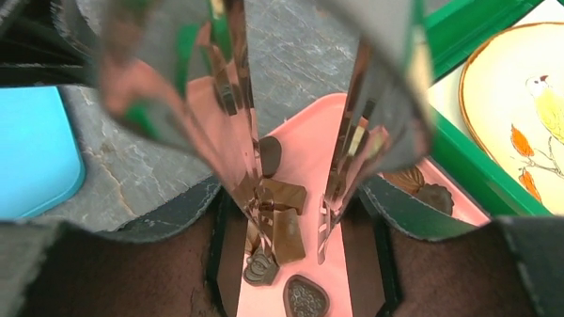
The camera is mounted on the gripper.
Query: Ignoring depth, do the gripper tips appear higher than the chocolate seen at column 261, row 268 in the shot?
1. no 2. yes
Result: 2.
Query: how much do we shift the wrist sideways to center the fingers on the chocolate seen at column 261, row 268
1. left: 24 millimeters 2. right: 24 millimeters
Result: 1.
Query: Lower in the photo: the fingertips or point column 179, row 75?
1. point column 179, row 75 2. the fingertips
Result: 2.
